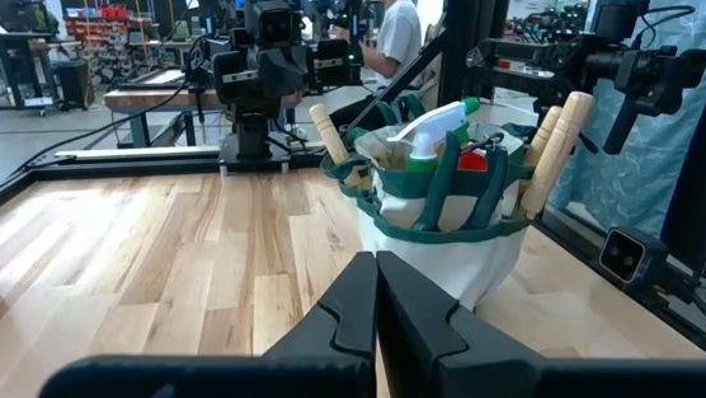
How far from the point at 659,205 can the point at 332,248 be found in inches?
97.18

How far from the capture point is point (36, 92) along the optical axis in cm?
393.5

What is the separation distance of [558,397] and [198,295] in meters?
0.388

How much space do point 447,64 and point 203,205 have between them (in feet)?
1.627

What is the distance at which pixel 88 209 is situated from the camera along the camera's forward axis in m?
0.542

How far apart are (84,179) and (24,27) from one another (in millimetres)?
4398

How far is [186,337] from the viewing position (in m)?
0.329

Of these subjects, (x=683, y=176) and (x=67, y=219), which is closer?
(x=67, y=219)

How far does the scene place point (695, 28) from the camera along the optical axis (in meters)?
1.874

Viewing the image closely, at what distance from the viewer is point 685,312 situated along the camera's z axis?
37.3 cm

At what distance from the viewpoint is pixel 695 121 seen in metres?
2.015

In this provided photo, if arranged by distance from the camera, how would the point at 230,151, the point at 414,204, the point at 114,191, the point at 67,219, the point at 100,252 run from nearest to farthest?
the point at 414,204, the point at 100,252, the point at 67,219, the point at 114,191, the point at 230,151

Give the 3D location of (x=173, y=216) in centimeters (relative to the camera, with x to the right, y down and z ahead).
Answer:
(-23.5, 2.3, 52.9)

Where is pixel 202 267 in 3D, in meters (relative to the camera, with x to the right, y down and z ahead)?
(-0.158, 0.072, 0.423)

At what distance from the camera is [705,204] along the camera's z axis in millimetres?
1982

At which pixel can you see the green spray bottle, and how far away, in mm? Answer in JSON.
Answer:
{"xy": [431, 136], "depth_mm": 305}

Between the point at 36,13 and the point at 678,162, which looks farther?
the point at 36,13

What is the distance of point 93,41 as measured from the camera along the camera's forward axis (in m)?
3.762
